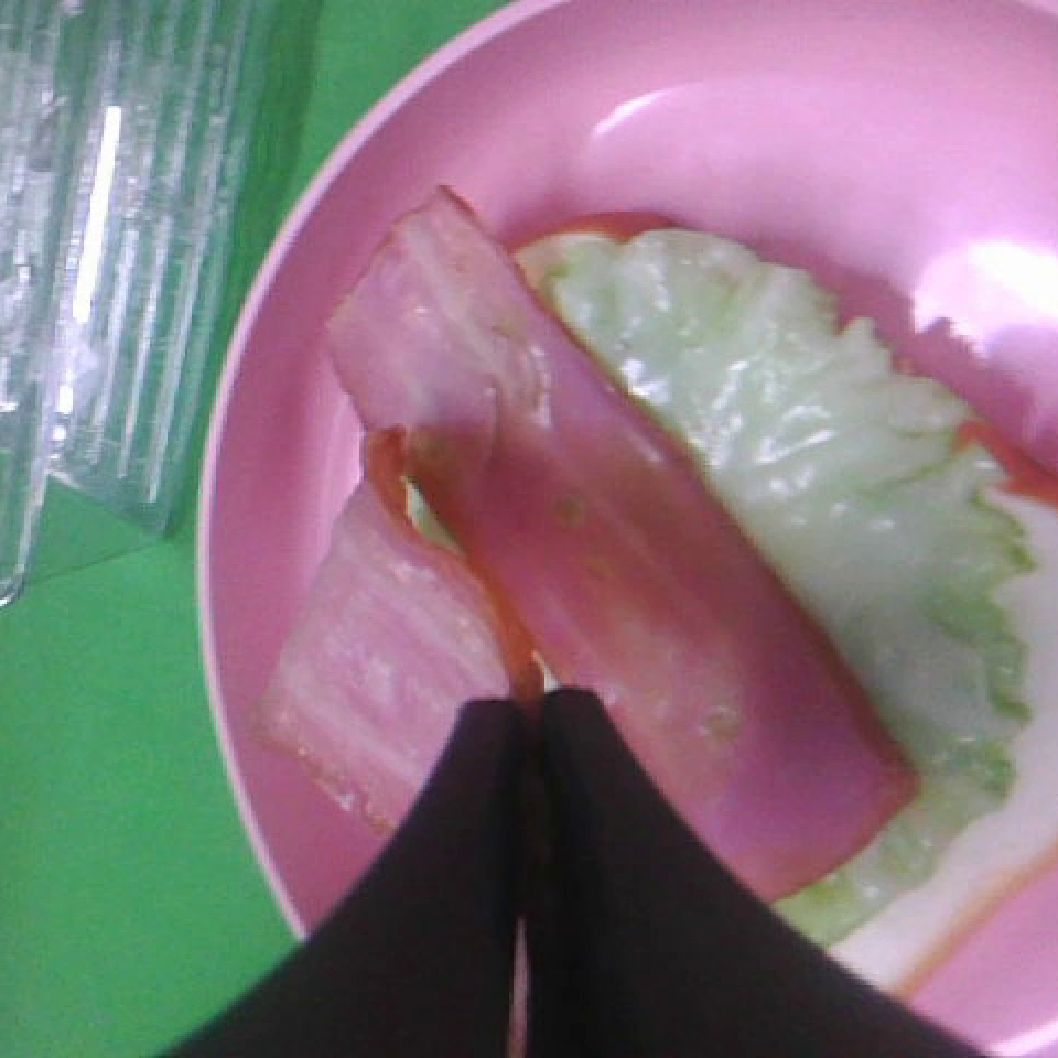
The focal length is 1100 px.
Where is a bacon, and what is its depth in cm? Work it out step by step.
Pixel: (589, 523)
Edges: (380, 250), (845, 857)
Size in the image = √((845 − 380)² + (857 − 250)²) = 765 px
Real size ≈ 12.5 cm
Distance = focal length × real size / size in the image = 1100 × 12.5 / 765 = 18.0 cm
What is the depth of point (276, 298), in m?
0.215
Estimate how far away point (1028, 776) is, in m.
0.154
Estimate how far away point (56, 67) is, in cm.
28.8
